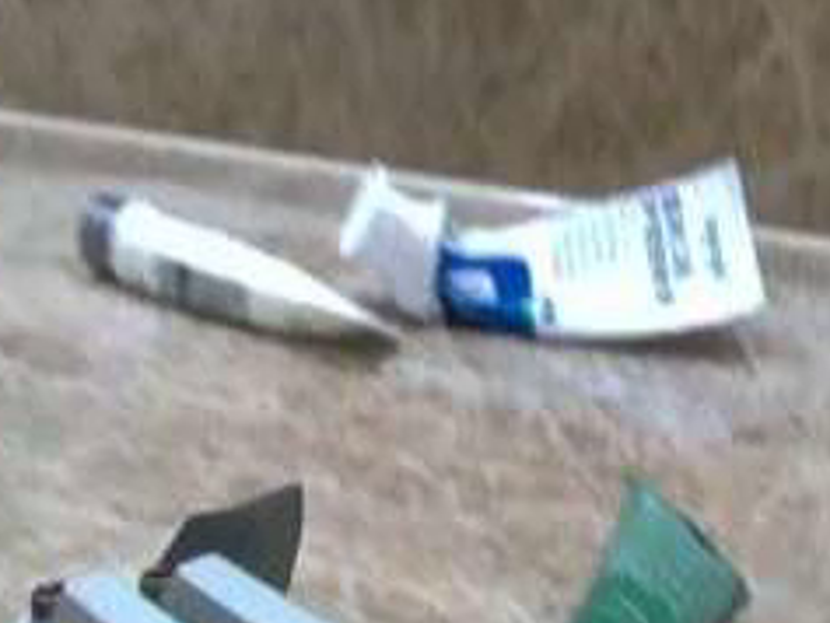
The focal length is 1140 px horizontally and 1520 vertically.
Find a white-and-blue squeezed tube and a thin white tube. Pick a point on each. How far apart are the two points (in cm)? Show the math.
White-and-blue squeezed tube: pixel (579, 260), depth ≈ 43.2 cm
Thin white tube: pixel (225, 274), depth ≈ 38.6 cm
Offset in the image plane ≈ 12.2 cm
Depth offset = 43.2 − 38.6 = 4.6 cm
Straight-line distance = √(offset in the image plane² + depth offset²) = √(12.2² + 4.6²) = 13.0 cm
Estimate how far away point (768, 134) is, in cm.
52.0
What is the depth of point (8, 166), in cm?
48.2
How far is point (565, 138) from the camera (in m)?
0.525
